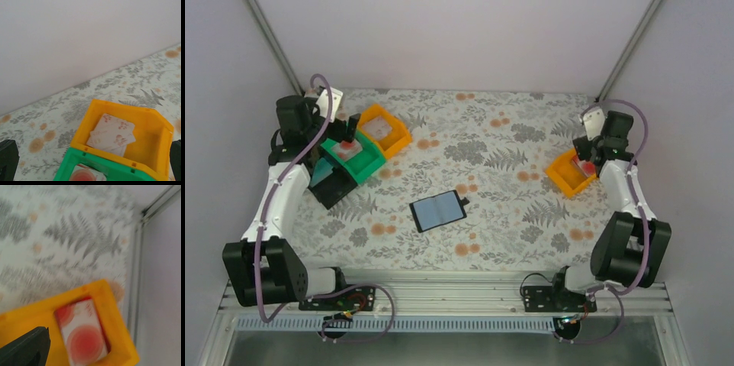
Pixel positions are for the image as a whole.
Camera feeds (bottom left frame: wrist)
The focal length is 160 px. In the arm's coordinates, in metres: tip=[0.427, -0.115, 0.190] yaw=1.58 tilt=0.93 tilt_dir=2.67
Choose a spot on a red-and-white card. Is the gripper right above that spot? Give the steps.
Red-and-white card: at (82, 337)
Where the gripper would land: (61, 335)
Error right in the picture ≈ 0.029 m
Error up in the picture ≈ -0.002 m
Picture right, in the arm's axes = (cos(yaw), sin(yaw)) = (cos(1.58), sin(1.58)) = (-0.009, 1.000)
Picture up, in the arm's axes = (-sin(yaw), cos(yaw)) = (-1.000, -0.009)
Move = error right * picture right + error up * picture up = 0.029 * (-0.009, 1.000) + (-0.002) * (-1.000, -0.009) = (0.002, 0.029) m
Goal = tip + move = (0.427, -0.115) + (0.002, 0.029) = (0.429, -0.086) m
Length of the move = sqrt(0.002^2 + 0.029^2) = 0.029 m
Lined up (within 0.02 m)? 0.029 >= 0.02, so no
